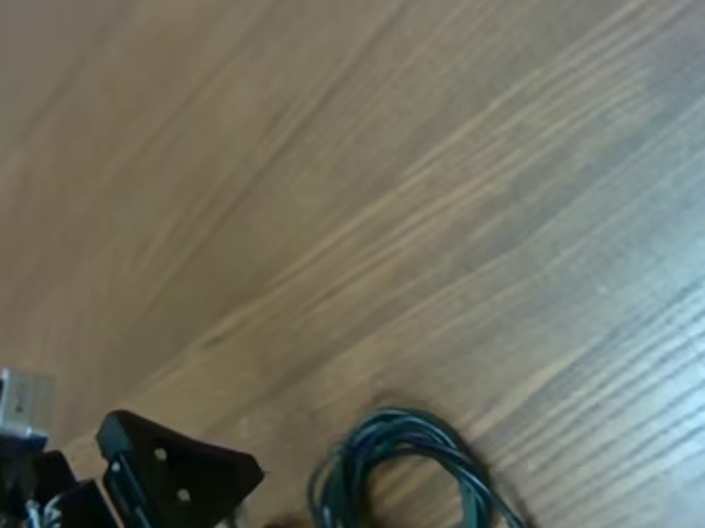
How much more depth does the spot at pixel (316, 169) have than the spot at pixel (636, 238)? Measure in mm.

Close to 154 mm.

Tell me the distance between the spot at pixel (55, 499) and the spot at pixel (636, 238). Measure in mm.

Straight line: 305 mm.

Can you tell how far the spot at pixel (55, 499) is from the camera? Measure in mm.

It's 265 mm away.

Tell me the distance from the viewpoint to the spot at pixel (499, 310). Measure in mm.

406 mm, roughly.

